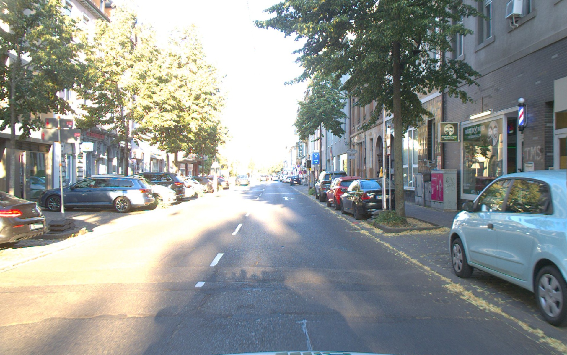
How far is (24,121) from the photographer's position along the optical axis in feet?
46.0

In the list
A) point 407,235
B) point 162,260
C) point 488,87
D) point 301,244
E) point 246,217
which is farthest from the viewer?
point 246,217

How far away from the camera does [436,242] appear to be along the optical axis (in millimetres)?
10831

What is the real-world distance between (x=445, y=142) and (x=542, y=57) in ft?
23.7

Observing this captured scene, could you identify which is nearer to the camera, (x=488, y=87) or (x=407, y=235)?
(x=407, y=235)

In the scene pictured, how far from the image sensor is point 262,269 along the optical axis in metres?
7.87

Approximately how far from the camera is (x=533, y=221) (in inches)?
213

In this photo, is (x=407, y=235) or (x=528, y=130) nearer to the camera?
(x=407, y=235)

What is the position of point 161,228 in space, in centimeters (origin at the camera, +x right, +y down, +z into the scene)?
(-387, 158, 1458)

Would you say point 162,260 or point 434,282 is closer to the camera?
point 434,282

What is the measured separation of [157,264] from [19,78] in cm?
846

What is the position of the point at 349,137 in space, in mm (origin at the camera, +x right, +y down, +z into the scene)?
(5523, -3143, 42825)

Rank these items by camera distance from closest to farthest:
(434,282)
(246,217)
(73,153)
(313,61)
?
(434,282) → (313,61) → (246,217) → (73,153)

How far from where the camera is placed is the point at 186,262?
28.2ft

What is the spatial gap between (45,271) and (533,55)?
41.6 ft

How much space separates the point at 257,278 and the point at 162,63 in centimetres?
1729

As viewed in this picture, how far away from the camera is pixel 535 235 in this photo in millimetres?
5288

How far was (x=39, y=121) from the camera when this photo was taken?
13.6 meters

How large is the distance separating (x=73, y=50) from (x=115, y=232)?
506 cm

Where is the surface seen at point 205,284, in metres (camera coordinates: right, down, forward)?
(-1.15, 1.46, 6.67)

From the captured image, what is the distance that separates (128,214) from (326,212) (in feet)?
27.2

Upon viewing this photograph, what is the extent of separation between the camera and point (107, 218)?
17.9 metres

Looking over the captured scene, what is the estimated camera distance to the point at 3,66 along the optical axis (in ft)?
44.2
